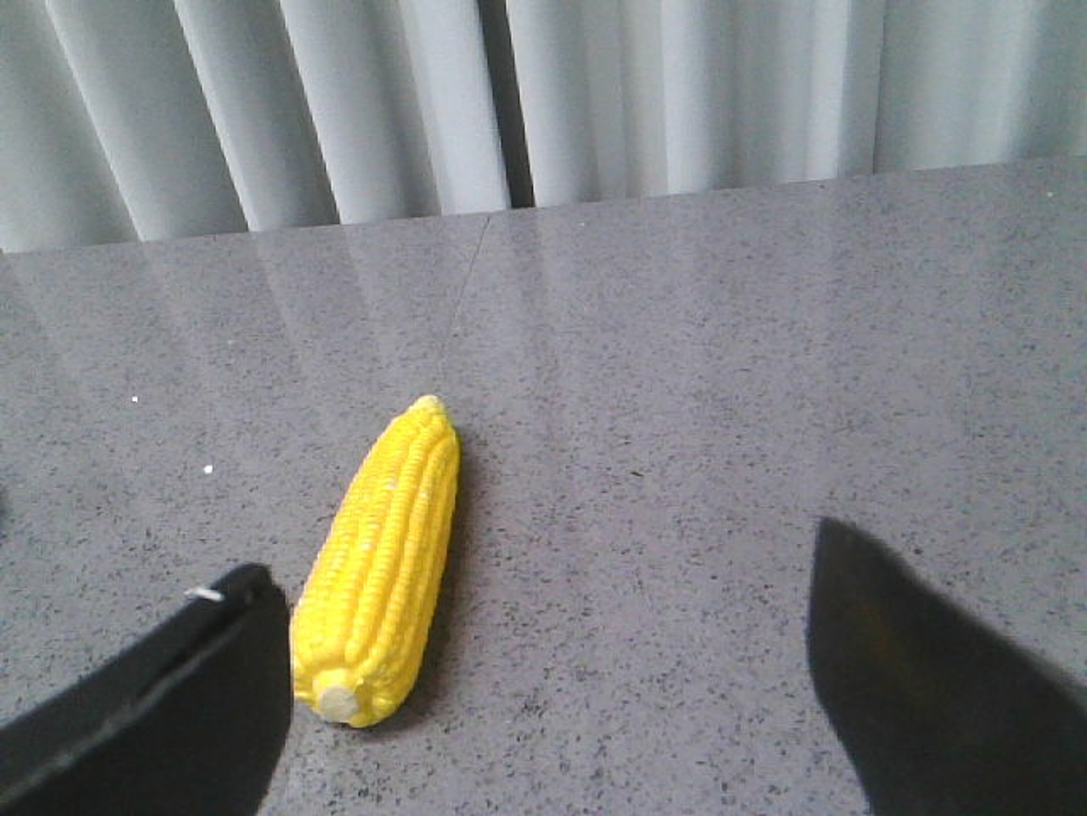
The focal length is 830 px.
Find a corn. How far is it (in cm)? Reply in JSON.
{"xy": [360, 624], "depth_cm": 28.6}
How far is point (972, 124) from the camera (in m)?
0.654
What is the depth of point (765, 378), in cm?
45.9
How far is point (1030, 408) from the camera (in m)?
0.407
